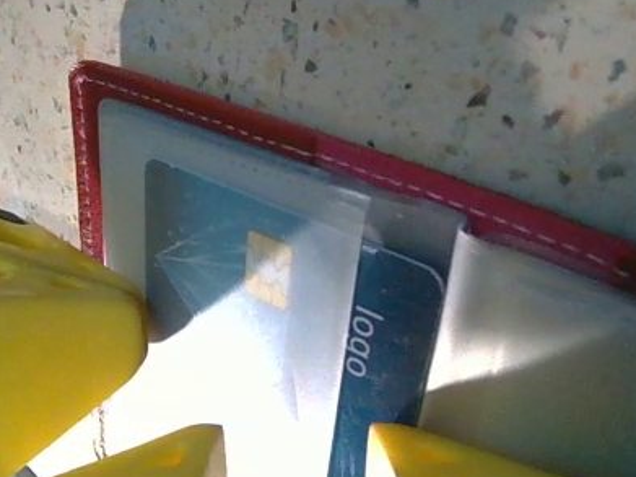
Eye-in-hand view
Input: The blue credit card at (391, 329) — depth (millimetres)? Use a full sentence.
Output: The blue credit card at (391, 329) sits 90 millimetres from the camera.
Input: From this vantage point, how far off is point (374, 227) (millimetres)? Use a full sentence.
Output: From the viewpoint of this photo, point (374, 227) is 87 millimetres away.
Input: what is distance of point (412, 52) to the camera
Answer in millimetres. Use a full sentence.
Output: Measured from the camera, point (412, 52) is 81 millimetres away.
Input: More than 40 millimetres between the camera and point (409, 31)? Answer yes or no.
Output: yes
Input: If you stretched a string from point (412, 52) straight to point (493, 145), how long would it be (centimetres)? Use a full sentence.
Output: Measured in 3D, the distance from point (412, 52) to point (493, 145) is 1.6 centimetres.
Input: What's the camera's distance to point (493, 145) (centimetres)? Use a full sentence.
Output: From the lens, point (493, 145) is about 7.8 centimetres away.
